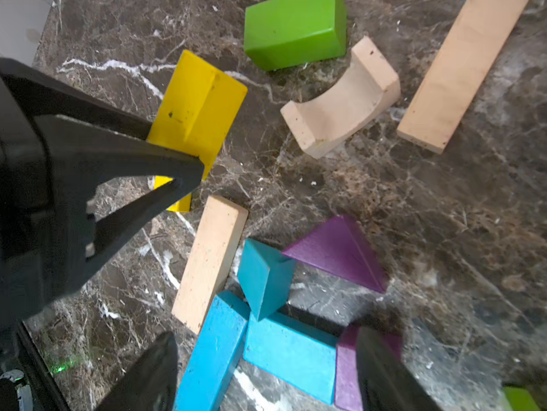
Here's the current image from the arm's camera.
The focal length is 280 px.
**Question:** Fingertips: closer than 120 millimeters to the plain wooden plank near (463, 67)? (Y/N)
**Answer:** N

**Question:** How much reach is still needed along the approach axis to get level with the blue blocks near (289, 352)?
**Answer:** 46 millimeters

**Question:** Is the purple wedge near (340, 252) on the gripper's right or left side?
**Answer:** Right

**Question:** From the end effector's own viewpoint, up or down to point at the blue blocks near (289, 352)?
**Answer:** Down

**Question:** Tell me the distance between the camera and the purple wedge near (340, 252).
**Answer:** 145 millimeters

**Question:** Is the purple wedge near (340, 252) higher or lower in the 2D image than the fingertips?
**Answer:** Higher

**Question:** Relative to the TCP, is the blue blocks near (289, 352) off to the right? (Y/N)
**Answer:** Y

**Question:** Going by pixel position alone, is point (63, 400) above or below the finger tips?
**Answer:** Below

